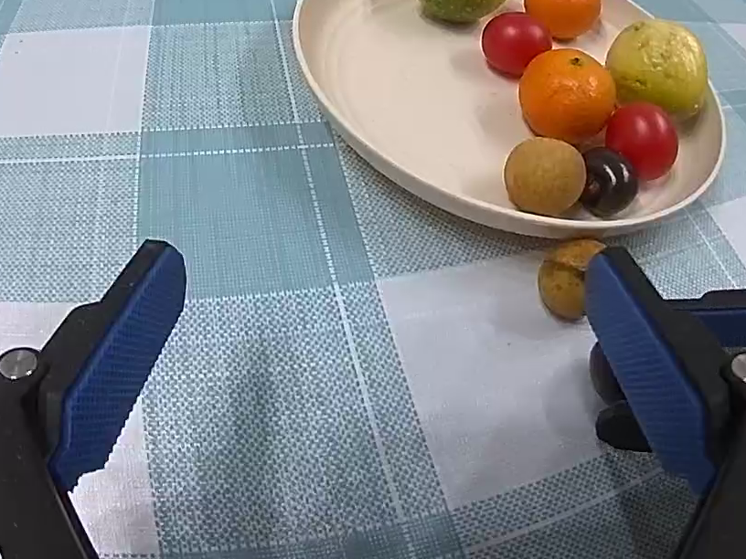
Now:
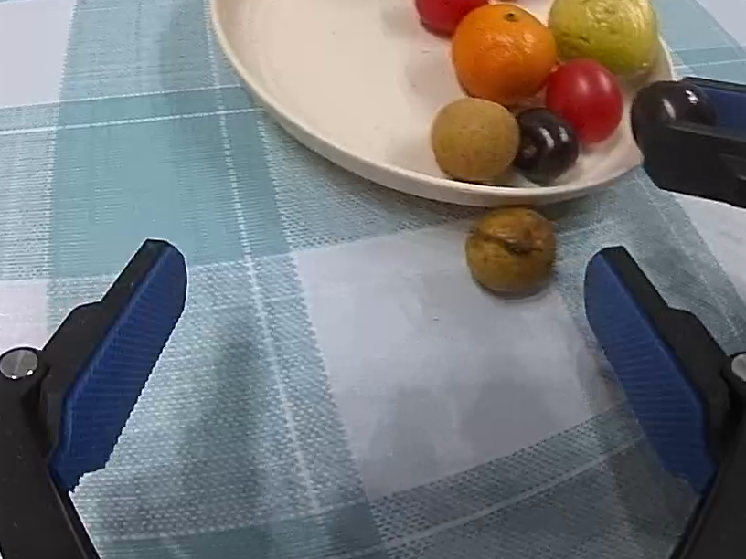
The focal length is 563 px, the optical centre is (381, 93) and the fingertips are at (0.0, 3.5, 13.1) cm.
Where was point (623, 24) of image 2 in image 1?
[677, 68]
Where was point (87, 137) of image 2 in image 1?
[170, 166]
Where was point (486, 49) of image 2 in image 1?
[553, 92]
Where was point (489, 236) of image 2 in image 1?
[562, 265]
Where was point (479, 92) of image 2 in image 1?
[545, 132]
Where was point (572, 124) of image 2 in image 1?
[632, 162]
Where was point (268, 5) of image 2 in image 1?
[342, 44]
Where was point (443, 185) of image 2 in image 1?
[518, 217]
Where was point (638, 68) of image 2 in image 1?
[690, 109]
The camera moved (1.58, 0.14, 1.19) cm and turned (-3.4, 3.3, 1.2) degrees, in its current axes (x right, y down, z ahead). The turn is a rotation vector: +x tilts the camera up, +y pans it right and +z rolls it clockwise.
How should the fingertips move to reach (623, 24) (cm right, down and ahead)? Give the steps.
Match in image 1: (677, 68)
Lens distortion: too large to triangulate
Estimated depth ~ 20.6 cm
Right of the camera ~ 9.5 cm
Down from the camera ~ -2.7 cm
From the fingertips = (right, down, depth) - fingertips = (9.5, -2.7, 20.6) - (0.0, 3.5, 13.1) = (9.5, -6.2, 7.5) cm
Between the fingers? no
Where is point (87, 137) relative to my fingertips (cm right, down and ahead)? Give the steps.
Match in image 1: (170, 166)
Lens distortion: too large to triangulate
Estimated depth ~ 17.4 cm
Right of the camera ~ -10.1 cm
Down from the camera ~ 1.5 cm
From the fingertips = (right, down, depth) - fingertips = (-10.1, 1.5, 17.4) - (0.0, 3.5, 13.1) = (-10.1, -2.0, 4.3) cm
Between the fingers? no
